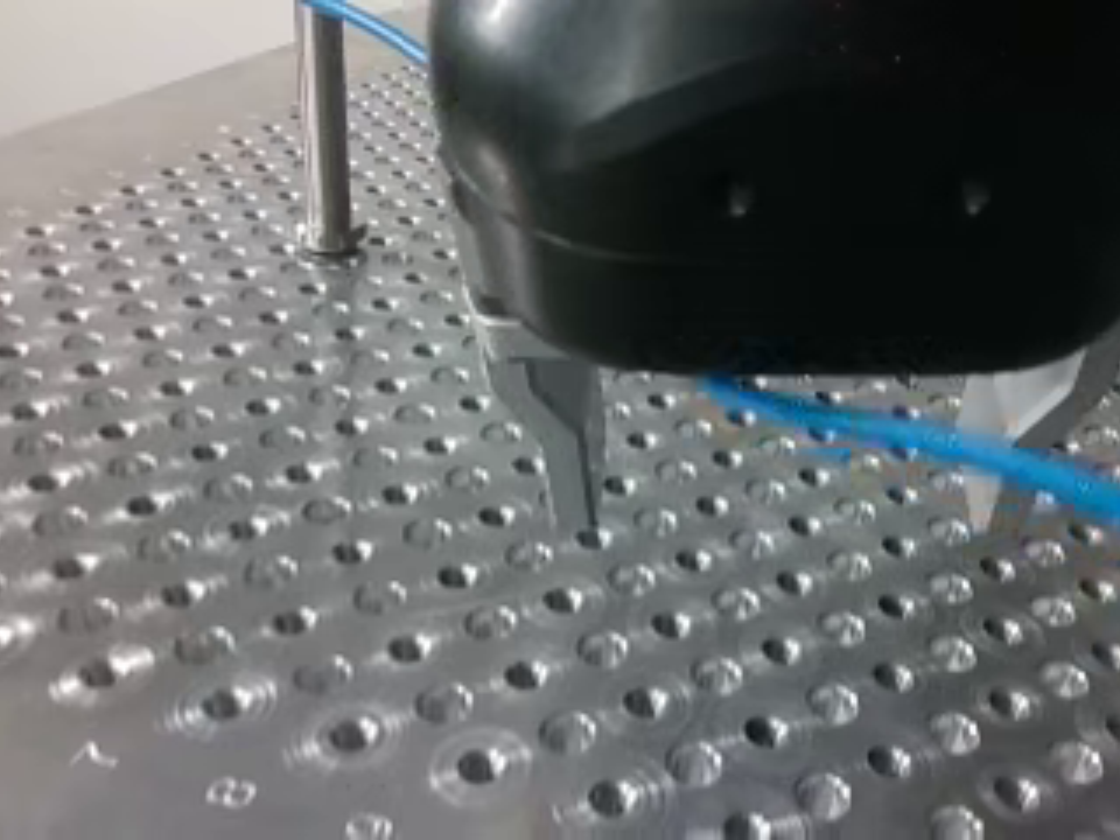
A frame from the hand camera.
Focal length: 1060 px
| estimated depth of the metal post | 0.301 meters |
